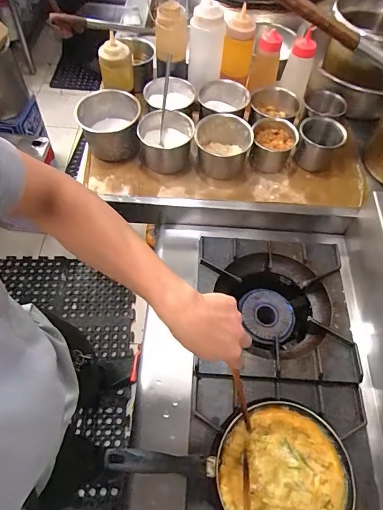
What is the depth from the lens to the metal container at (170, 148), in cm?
80.6
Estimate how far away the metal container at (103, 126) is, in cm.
81.8
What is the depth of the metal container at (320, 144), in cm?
82.3
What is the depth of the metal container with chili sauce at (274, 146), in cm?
81.3
